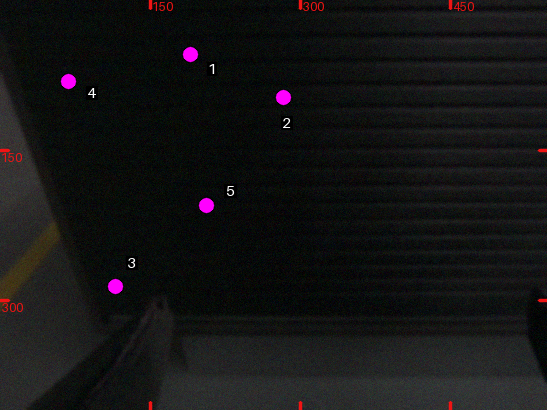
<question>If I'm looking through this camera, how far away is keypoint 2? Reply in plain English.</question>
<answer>About 17.2 in from the camera.</answer>
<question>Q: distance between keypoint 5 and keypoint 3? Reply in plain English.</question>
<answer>Somewhere around 7.6 in.</answer>
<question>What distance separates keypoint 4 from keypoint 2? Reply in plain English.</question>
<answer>I get 8.3 in.</answer>
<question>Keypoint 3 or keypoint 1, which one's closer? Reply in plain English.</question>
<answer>Keypoint 1 is closer.</answer>
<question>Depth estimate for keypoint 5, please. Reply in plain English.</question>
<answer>About 19.7 in from the camera.</answer>
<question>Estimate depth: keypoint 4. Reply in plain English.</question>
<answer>17.7 in from the camera.</answer>
